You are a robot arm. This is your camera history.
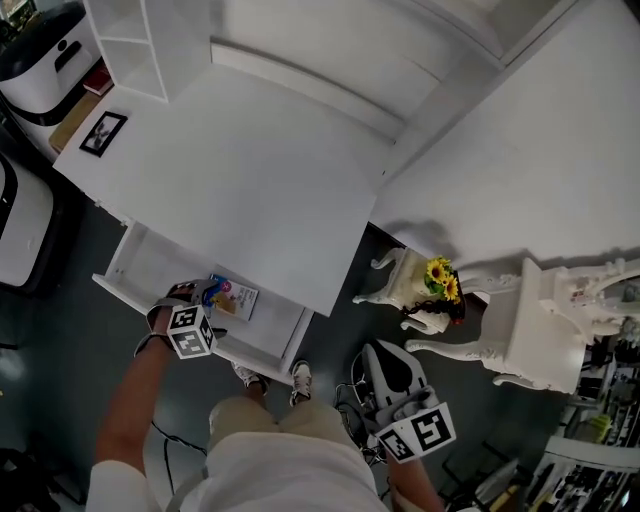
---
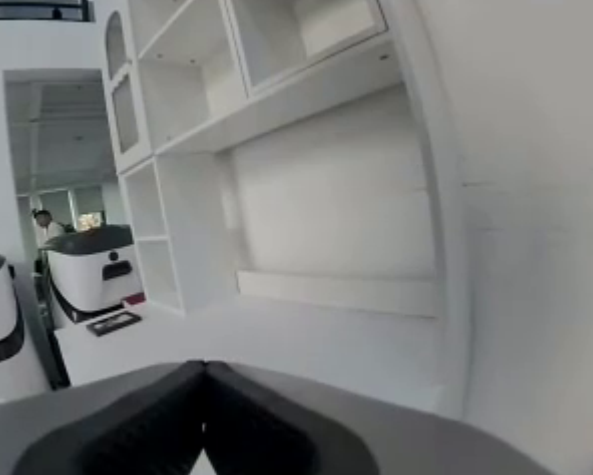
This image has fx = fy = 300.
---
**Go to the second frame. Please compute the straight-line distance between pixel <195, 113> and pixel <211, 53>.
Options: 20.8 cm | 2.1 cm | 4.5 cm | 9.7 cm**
20.8 cm

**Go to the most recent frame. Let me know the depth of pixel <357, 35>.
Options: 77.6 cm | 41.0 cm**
41.0 cm

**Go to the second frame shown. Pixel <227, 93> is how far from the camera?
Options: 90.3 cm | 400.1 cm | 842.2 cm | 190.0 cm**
90.3 cm

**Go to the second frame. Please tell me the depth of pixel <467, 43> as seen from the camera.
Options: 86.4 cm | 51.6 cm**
51.6 cm

